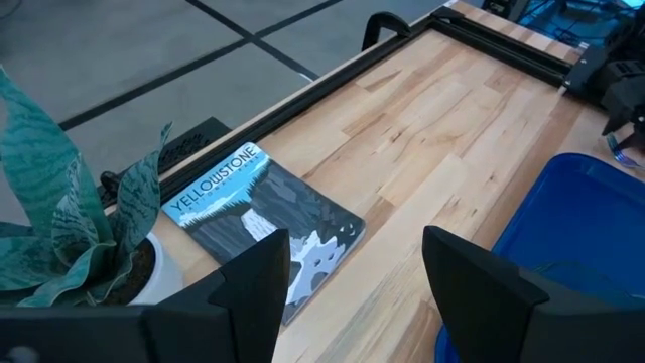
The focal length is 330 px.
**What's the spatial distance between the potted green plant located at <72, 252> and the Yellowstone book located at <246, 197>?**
8.3 inches

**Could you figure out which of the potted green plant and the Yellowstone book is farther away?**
The Yellowstone book is deeper.

